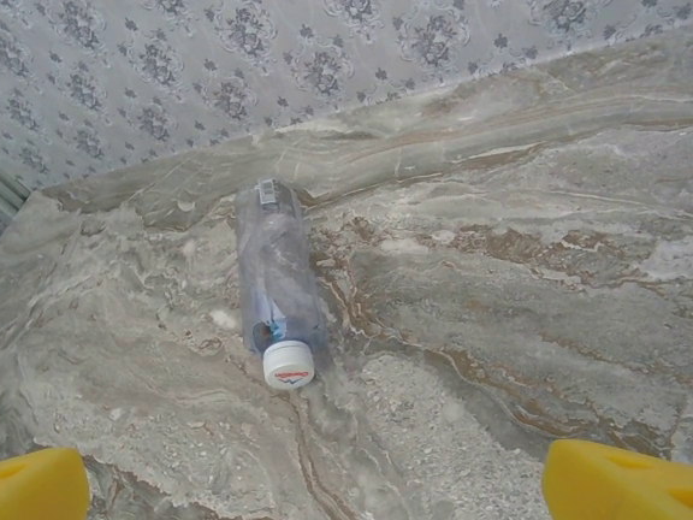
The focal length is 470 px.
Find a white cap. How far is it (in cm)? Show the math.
Position in the image: (288, 360)
Edge pixels: (263, 368), (313, 361)
Size in pixels = √((313 - 263)² + (368 - 361)²) = 50 px
Actual size ≈ 3.1 cm
Distance = focal length × actual size / size in pixels = 470 × 3.1 / 50 = 29.1 cm
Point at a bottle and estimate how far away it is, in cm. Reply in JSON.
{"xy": [282, 321], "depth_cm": 31.0}
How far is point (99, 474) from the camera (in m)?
0.347
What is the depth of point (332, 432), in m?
0.294
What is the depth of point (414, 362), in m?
0.300
